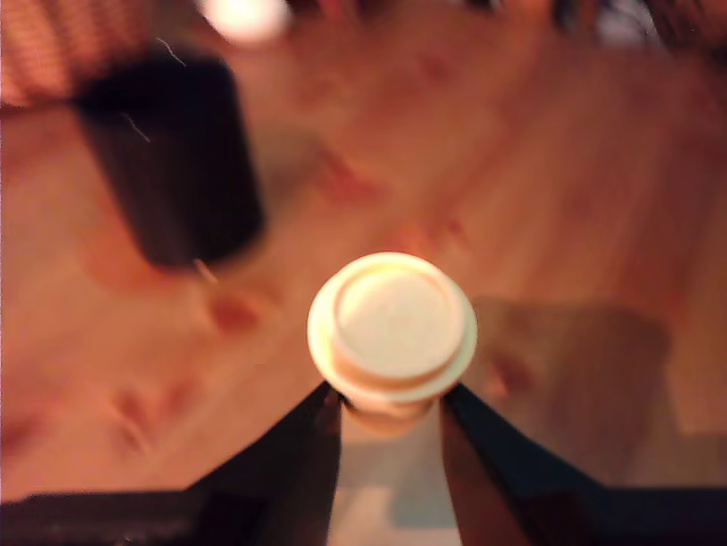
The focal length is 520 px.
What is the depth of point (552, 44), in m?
0.53
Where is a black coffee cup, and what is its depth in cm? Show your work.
Position in the image: (175, 192)
Edge pixels: (139, 61), (224, 257)
Span in the image = √((224 - 139)² + (257 - 61)²) = 214 px
Actual span ≈ 11.8 cm
Depth = focal length · actual span / span in the image = 520 · 11.8 / 214 = 28.7 cm
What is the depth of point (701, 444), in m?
0.24
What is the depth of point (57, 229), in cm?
33.8
